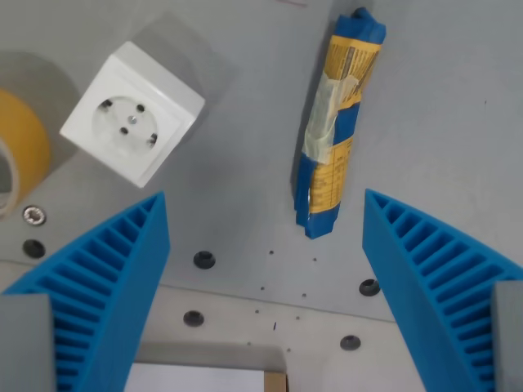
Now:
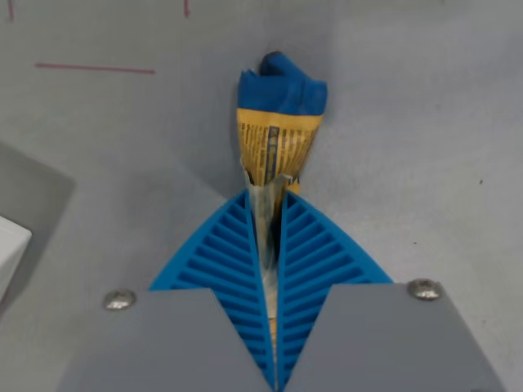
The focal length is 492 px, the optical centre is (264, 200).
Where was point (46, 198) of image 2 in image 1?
[219, 78]
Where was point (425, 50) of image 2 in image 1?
[467, 14]
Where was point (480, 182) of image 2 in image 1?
[485, 102]
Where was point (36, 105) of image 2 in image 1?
[229, 17]
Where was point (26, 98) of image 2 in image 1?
[224, 11]
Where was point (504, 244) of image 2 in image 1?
[492, 145]
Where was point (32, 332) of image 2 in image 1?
[185, 170]
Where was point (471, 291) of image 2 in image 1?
[467, 175]
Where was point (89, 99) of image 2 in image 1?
[262, 17]
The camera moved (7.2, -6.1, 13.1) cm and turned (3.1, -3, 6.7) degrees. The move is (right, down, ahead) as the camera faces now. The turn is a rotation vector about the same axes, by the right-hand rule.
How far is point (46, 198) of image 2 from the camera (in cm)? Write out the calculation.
Same point in image 1: (219, 78)
Lens distortion: small
Corrected for the turn = (219, 78) rotated by (-3.1, 3, -6.7) degrees = (233, 111)
Disparity in x = 233 - 46 = 187 px
Pixels from centre = 233 - 264 = -31 px
Depth = (focal length * move right - pixels from centre * move ahead) / disparity = (492 * 7.2 - (-31) * 13.1) / 187 = (3542.4 - (-406.1)) / 187 = 3948.5 / 187 = 21.1 cm
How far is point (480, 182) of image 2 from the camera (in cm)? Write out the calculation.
Same point in image 1: (485, 102)
Lens distortion: small
Corrected for the turn = (485, 102) rotated by (-3.1, 3, -6.7) degrees = (502, 100)
Disparity in y = 100 - 182 = -82 px
Pixels from centre = 100 - 200 = -100 px
Depth = (focal length * move down - pixels from centre * move ahead) / disparity = (492 * (-6.1) - (-100) * 13.1) / (-82) = (-3001.2 - (-1310)) / (-82) = -1691.2 / (-82) = 20.6 cm
